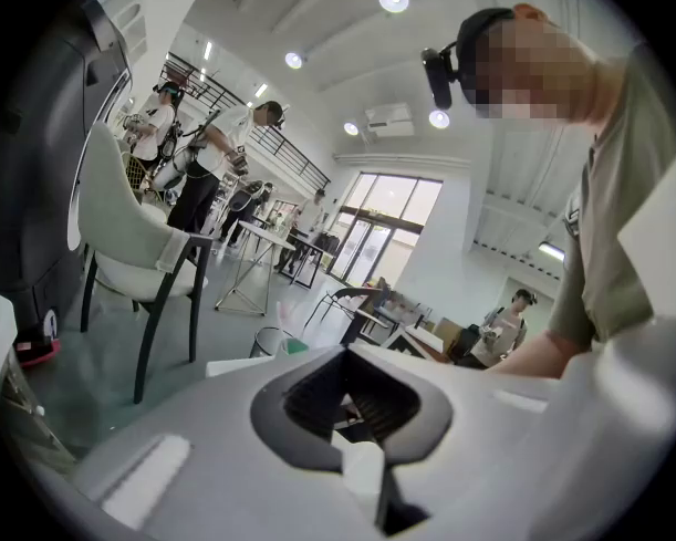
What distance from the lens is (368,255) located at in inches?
189.87

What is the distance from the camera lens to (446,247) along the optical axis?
3.478 metres

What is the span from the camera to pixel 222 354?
0.770 meters

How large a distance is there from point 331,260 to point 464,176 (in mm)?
4643

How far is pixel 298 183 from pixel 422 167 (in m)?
3.999

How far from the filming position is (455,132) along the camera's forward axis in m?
2.918

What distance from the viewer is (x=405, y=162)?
4.319 m

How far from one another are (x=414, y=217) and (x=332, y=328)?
3.821 meters

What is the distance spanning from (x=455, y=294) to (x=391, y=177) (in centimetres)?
407.5

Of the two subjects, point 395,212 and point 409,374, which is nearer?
point 409,374

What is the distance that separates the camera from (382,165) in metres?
4.938

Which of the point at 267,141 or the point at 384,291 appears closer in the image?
the point at 384,291

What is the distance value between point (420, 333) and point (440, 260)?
8.607ft

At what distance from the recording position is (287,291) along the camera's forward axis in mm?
2254

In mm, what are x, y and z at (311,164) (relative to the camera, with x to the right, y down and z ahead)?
(-947, -3727, 5235)

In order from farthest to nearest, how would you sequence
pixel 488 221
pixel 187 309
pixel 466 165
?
pixel 466 165 > pixel 488 221 > pixel 187 309

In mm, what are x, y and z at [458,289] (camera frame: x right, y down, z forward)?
(2599, 423, 3143)

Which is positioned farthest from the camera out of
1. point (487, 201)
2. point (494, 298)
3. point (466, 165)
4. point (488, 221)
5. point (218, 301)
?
point (466, 165)

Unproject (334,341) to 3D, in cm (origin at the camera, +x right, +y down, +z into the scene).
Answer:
(-3.6, 73.0, 165.3)

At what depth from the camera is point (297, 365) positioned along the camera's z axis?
0.239 feet

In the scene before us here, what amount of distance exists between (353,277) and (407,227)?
2103 millimetres

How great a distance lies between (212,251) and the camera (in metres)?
2.020

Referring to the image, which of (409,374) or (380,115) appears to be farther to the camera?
(380,115)
